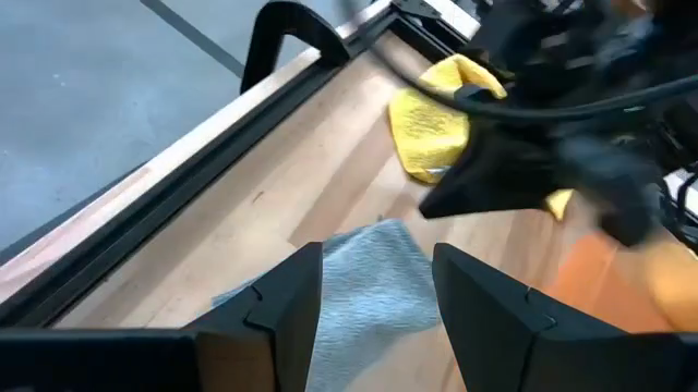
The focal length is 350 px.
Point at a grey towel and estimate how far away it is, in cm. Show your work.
Location: (378, 306)
Opposite edges: (372, 363), (388, 220)
Size in the image = sqrt((388 - 372)**2 + (363 - 220)**2) = 144 px
Actual size ~ 10.8 cm
Distance = focal length * actual size / size in the image = 350 * 10.8 / 144 = 26.3 cm
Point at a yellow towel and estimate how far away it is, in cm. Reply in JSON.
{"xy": [430, 129], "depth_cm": 35.4}
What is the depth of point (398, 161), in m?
0.334
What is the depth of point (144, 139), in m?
1.153
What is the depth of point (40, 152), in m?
1.016
